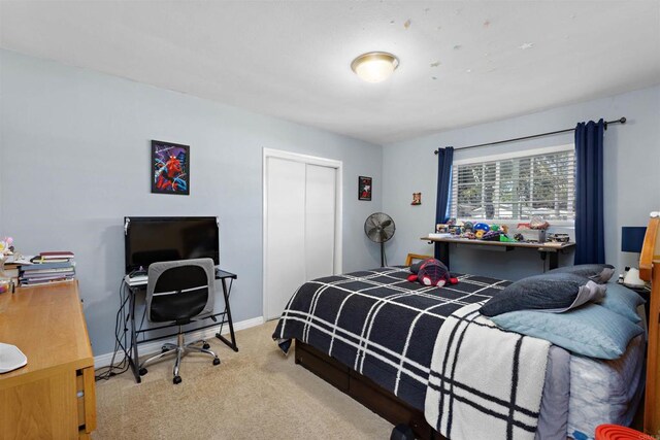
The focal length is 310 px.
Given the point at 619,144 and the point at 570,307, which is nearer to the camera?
the point at 570,307

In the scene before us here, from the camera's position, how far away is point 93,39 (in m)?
2.04

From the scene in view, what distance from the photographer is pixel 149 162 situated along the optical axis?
2.78 meters

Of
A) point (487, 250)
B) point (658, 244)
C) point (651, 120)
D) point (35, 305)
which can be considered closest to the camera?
point (658, 244)

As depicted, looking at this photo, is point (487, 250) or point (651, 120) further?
point (487, 250)

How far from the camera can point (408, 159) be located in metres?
4.55

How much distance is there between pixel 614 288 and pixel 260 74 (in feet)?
9.49

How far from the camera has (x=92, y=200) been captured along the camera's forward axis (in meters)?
2.51

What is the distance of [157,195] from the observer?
2828 millimetres

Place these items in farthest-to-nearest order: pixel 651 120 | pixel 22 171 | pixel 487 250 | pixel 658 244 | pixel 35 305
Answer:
1. pixel 487 250
2. pixel 651 120
3. pixel 22 171
4. pixel 35 305
5. pixel 658 244

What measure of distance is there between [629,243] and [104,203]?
432 cm

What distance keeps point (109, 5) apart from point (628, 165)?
4150 millimetres

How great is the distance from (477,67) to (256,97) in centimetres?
197

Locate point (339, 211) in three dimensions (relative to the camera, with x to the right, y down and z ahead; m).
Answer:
(0.14, -0.12, 4.41)

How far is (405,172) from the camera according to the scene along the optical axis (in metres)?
4.60

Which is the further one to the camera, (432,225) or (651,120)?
(432,225)

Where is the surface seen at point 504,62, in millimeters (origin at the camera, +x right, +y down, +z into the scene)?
(1291, -1165, 2268)

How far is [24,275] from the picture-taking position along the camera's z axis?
1.98 metres

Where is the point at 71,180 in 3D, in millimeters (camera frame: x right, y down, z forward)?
(-2039, -309, 2424)

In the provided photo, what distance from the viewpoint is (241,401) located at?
2113mm

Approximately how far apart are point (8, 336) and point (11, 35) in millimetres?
2040

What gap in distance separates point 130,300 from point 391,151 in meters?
3.87

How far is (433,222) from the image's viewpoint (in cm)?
423
